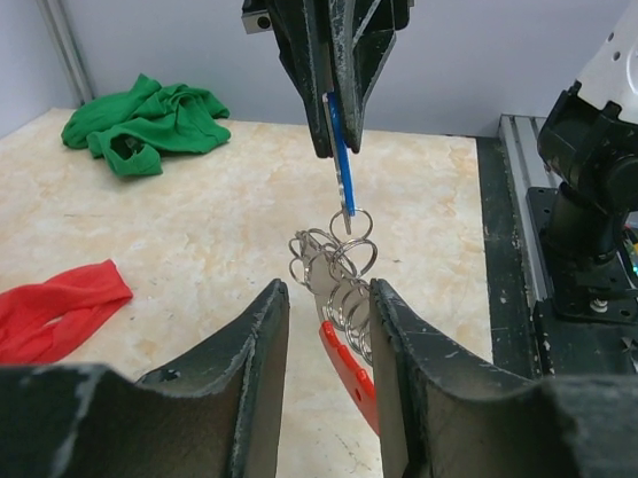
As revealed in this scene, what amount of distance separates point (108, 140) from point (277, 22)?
1.415 ft

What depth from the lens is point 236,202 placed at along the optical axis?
529 millimetres

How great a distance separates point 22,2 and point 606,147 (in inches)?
32.36

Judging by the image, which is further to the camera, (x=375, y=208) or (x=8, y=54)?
(x=8, y=54)

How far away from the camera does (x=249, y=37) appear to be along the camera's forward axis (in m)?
0.70

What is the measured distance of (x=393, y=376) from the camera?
0.08m

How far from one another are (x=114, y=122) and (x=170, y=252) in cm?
28.8

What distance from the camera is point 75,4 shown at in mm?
728

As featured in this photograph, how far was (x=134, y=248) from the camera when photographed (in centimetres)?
46.9

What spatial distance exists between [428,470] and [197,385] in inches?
1.40

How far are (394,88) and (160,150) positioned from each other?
363 millimetres

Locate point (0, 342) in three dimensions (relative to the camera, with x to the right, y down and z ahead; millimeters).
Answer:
(-253, 82, 358)

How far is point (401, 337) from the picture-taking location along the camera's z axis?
0.309ft

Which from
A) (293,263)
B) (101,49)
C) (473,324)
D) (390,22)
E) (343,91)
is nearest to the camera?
(343,91)

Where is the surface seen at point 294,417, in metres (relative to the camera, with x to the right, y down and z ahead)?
(-0.017, 0.126, 0.317)

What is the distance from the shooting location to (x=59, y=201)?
1.788 ft

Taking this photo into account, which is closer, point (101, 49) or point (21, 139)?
point (21, 139)

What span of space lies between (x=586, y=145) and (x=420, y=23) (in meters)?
0.38

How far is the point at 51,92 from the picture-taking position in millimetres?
764

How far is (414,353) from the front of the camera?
0.09m

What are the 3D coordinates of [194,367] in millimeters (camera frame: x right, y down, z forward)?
(-22, 23, 79)

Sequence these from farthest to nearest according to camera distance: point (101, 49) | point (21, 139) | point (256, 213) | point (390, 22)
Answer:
point (101, 49) → point (21, 139) → point (256, 213) → point (390, 22)

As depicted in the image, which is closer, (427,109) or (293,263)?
(293,263)
